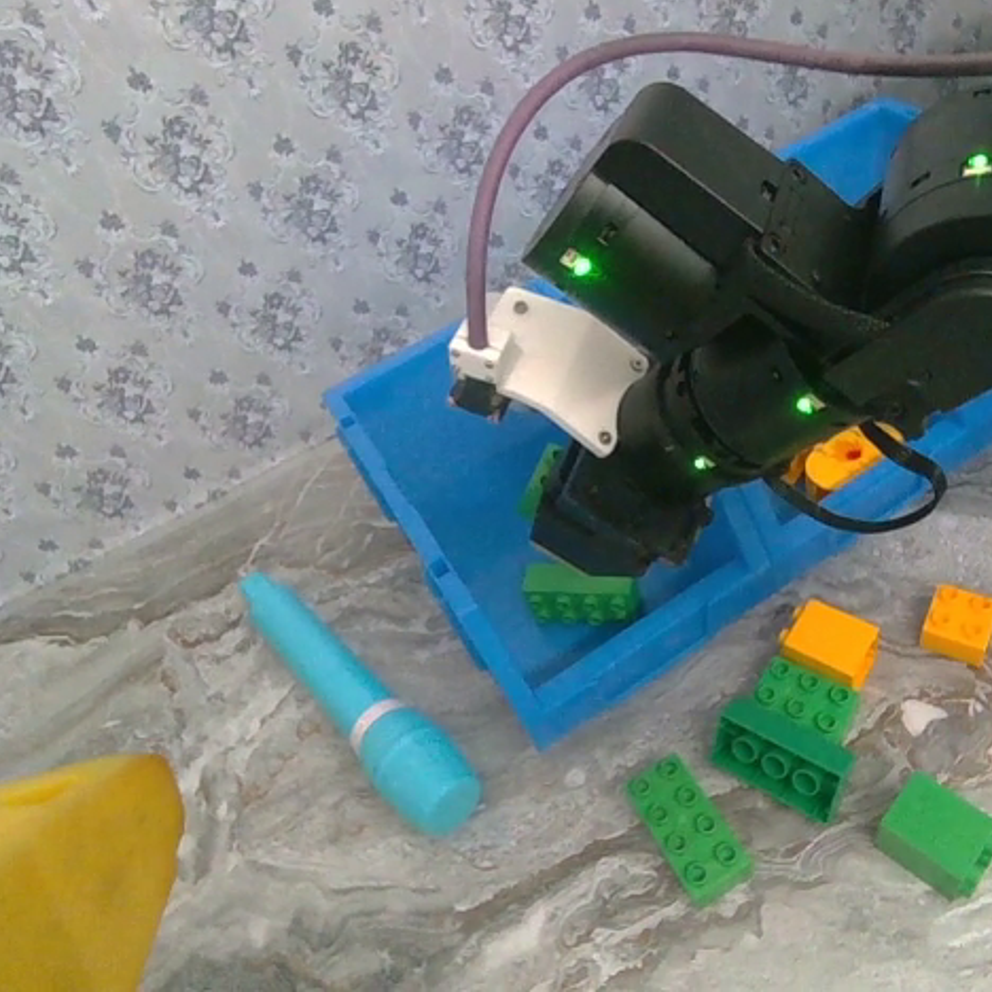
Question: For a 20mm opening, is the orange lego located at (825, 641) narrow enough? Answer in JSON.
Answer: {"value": false}

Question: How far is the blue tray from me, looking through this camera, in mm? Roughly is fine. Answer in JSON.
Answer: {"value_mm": 572}

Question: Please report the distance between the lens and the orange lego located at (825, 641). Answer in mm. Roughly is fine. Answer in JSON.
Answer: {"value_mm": 424}

